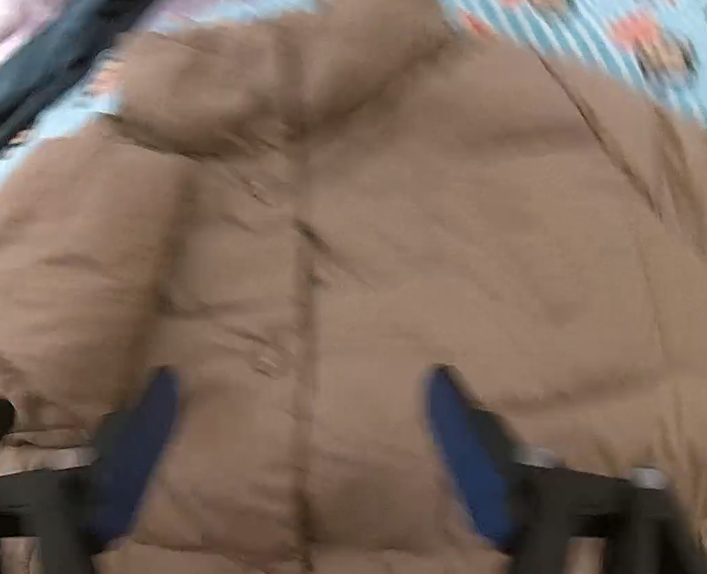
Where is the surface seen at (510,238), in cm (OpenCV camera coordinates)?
(7.1, -2.1, 18.1)

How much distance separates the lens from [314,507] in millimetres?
153

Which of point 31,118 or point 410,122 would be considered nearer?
point 410,122

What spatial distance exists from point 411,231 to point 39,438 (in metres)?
0.234

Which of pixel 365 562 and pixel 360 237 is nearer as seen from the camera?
pixel 365 562

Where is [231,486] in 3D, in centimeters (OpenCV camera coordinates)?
(-4.9, 8.5, 16.0)

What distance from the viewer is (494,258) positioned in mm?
181

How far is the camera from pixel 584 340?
15.4 centimetres

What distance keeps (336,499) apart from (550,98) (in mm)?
215

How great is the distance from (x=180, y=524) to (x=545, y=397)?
162mm

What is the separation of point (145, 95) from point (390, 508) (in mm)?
263

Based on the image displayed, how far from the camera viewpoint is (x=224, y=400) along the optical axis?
7.11 inches

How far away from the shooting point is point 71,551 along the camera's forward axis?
0.047 metres

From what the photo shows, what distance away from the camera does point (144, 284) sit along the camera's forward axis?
0.196m

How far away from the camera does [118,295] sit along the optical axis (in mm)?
192

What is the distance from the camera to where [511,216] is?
18.5cm

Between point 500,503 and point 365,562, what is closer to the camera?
point 500,503

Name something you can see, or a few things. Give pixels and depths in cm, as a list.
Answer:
- button placket (305, 236): 21.3 cm
- dark teal garment (57, 56): 36.4 cm
- light blue sheet (623, 22): 23.8 cm
- jacket (450, 242): 19.0 cm
